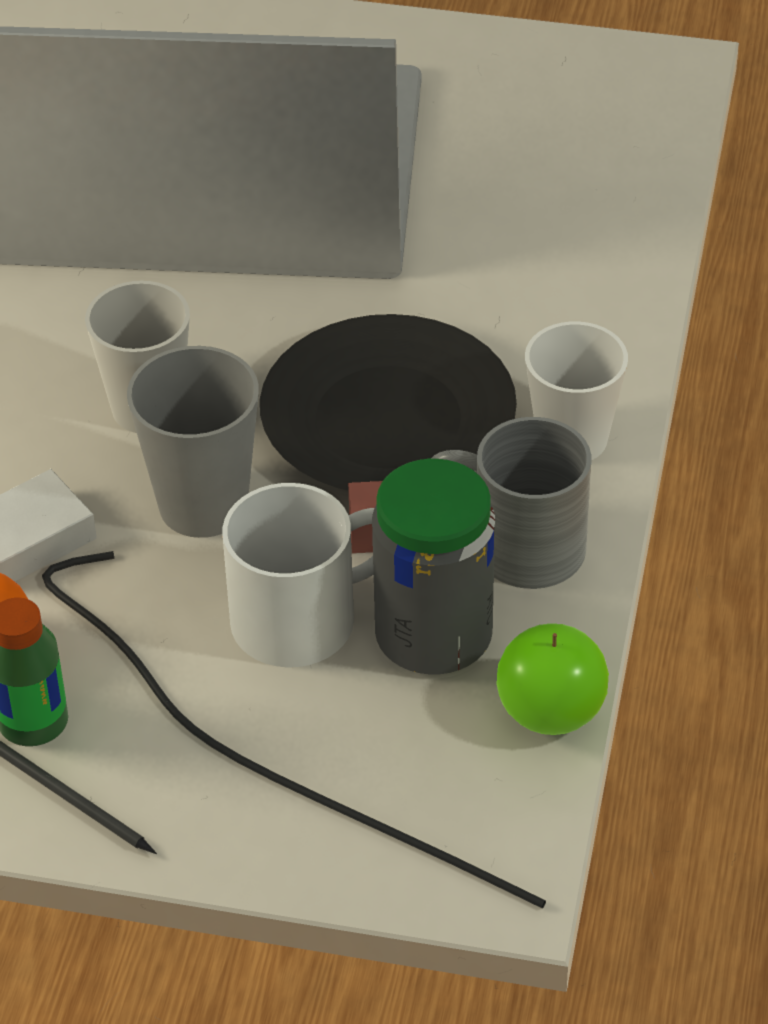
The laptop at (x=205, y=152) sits 187 cm from the camera.
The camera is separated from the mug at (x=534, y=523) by 170 cm.
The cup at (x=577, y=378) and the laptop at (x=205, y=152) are 30 cm apart.
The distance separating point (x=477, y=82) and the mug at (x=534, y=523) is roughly 53 cm.
